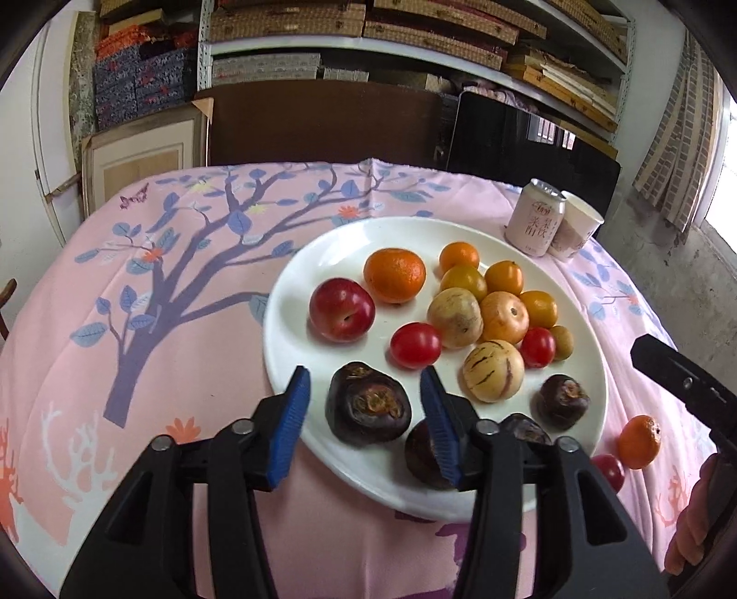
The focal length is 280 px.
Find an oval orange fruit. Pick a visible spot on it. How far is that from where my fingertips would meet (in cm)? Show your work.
Where the fingertips would meet: pixel (363, 377), depth ≈ 13.1 cm
Oval orange fruit: pixel (395, 273), depth ≈ 19.5 cm
Ahead = object depth - fingertip depth = 19.5 - 13.1 = 6.4 cm
Right of the fingertips ≈ 2.2 cm
Down from the fingertips ≈ -5.6 cm
Distance = √(ahead² + right² + down²) = √(6.4² + 2.2² + (-5.6)²) = 8.8 cm
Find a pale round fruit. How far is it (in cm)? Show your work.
Position in the image: (454, 313)
Edge pixels: (440, 292), (472, 343)
Size in pixels = √((472 - 440)² + (343 - 292)²) = 60 px
True size ≈ 3.9 cm
Depth = focal length · true size / size in pixels = 280 · 3.9 / 60 = 18.2 cm
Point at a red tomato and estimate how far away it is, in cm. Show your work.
Position in the image: (415, 346)
Edge pixels: (389, 345), (441, 345)
Size in pixels = 441 - 389 = 52 px
True size ≈ 3.2 cm
Depth = focal length · true size / size in pixels = 280 · 3.2 / 52 = 17.2 cm
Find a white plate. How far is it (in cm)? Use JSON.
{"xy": [377, 471], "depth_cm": 11.6}
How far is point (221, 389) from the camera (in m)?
0.15
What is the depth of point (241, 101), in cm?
72.9
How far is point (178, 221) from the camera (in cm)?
27.1
